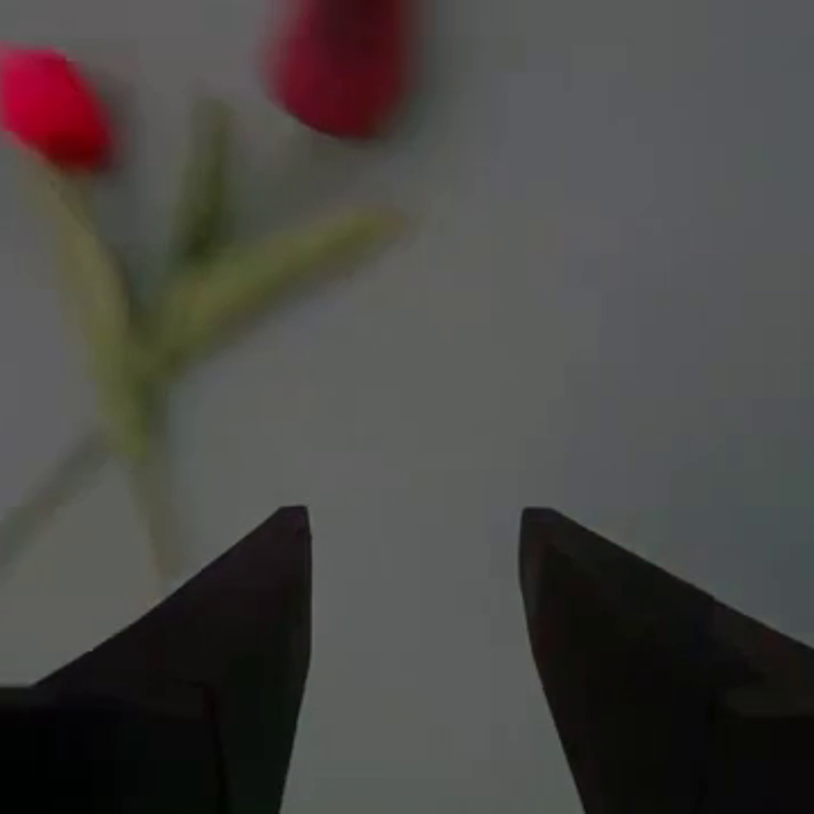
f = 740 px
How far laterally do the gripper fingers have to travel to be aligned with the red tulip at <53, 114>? 10.7cm left
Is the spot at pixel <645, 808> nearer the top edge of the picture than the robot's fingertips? no
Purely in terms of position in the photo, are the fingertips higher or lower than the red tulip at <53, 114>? lower
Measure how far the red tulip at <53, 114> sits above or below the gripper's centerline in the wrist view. 6.2cm up
